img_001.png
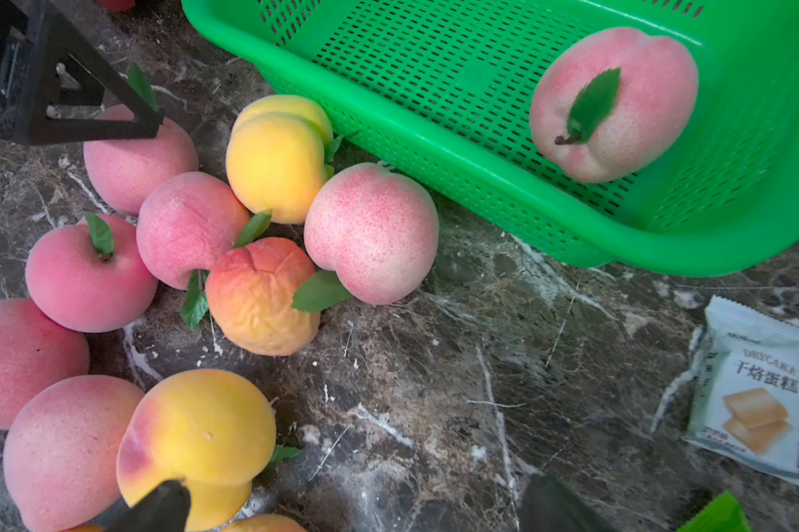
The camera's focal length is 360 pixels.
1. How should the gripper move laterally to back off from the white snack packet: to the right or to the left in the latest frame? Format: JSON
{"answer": "left"}
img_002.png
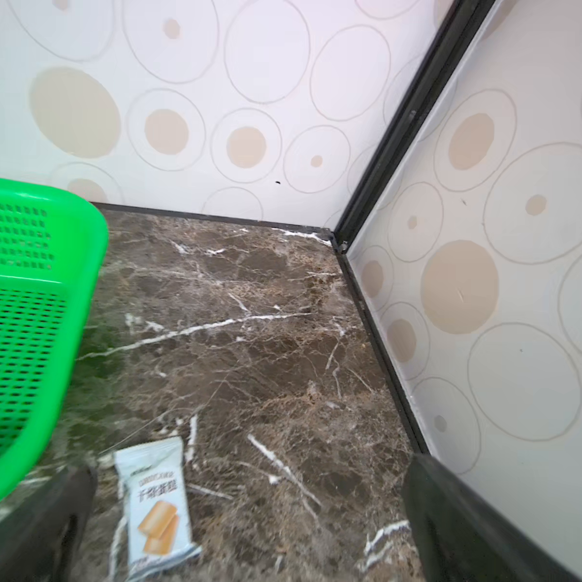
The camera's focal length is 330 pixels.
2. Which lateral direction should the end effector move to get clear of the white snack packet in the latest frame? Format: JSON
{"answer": "right"}
